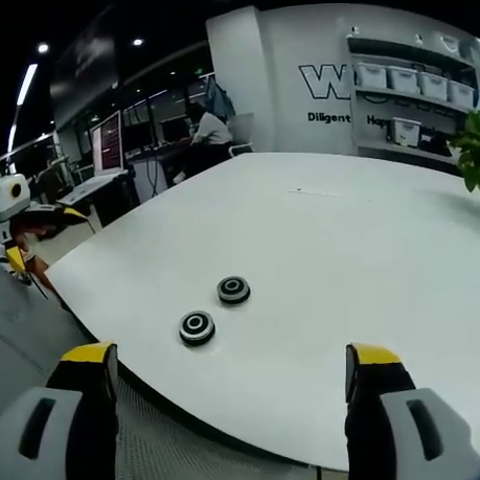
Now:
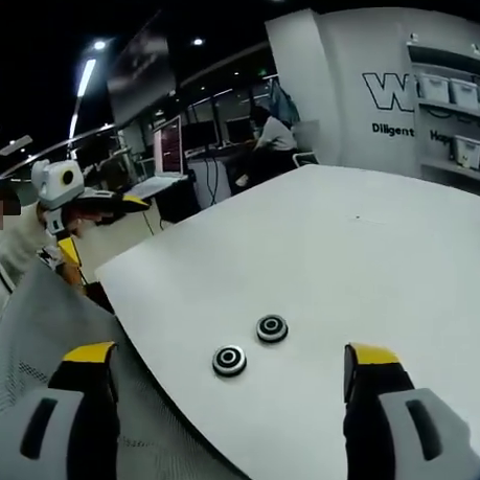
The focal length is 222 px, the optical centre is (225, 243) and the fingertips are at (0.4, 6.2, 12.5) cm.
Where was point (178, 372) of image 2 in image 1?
[144, 349]
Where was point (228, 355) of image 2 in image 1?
[194, 320]
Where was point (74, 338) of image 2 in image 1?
[30, 335]
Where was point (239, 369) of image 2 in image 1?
[208, 335]
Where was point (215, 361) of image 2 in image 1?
[182, 328]
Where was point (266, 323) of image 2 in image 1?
[226, 284]
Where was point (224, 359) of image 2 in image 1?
[190, 325]
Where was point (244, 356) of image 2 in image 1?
[211, 320]
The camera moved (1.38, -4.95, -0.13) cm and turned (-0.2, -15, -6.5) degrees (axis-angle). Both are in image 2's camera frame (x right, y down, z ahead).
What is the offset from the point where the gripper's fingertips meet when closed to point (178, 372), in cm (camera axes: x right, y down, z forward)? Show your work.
In image 1: (144, 349)
Lens distortion: too large to triangulate
Depth ~ 25.8 cm
Right of the camera ~ -6.4 cm
Down from the camera ~ 17.5 cm
Offset = (right, down, depth) - fingertips = (-6.4, 17.5, 25.8) - (0.4, 6.2, 12.5) = (-6.8, 11.3, 13.3) cm
Between the fingers? no
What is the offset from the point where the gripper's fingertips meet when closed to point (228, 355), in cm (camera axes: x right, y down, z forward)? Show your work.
In image 1: (194, 320)
Lens distortion: too large to triangulate
Depth ~ 25.5 cm
Right of the camera ~ 0.4 cm
Down from the camera ~ 14.1 cm
Offset = (right, down, depth) - fingertips = (0.4, 14.1, 25.5) - (0.4, 6.2, 12.5) = (0.0, 7.9, 13.0) cm
Between the fingers? no
